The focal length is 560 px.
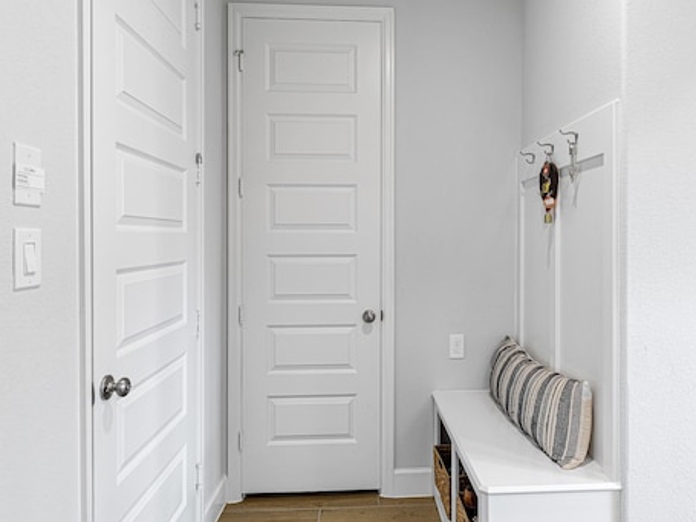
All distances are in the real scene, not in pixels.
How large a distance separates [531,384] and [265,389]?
4.19 ft

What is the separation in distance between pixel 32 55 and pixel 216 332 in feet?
5.26

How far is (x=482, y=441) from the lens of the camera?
2066 mm

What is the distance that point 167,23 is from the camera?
192 cm

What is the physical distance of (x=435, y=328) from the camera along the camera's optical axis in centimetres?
271

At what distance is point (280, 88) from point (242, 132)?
0.28m

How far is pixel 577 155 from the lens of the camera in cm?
191

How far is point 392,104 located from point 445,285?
3.00 feet

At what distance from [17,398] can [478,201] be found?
2089 millimetres

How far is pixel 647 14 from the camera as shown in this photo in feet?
5.25

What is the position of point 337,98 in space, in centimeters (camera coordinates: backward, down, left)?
(-267, -78, 5)

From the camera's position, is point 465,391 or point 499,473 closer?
point 499,473

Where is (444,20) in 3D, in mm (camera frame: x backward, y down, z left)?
(-2654, -1172, -472)

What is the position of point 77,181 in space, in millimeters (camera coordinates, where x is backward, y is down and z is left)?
(-1332, -184, 616)

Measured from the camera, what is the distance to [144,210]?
68.6 inches

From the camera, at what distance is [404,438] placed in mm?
2741

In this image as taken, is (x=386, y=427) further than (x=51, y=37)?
Yes

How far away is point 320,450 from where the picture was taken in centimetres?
275

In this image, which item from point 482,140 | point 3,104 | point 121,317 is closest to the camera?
point 3,104

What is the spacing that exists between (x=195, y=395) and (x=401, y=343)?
3.22 ft

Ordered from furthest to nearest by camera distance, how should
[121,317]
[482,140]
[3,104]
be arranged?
1. [482,140]
2. [121,317]
3. [3,104]

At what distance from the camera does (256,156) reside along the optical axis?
8.81 feet

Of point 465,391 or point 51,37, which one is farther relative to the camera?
point 465,391
